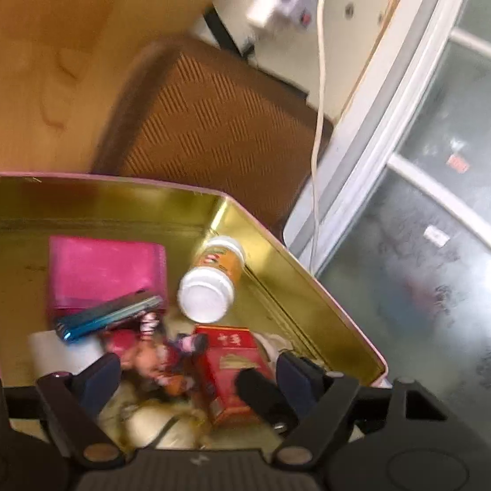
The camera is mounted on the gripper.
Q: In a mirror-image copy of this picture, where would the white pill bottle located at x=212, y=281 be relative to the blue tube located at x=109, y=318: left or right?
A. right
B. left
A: B.
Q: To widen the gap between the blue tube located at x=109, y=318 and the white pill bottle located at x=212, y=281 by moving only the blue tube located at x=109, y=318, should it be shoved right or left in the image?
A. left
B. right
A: A.
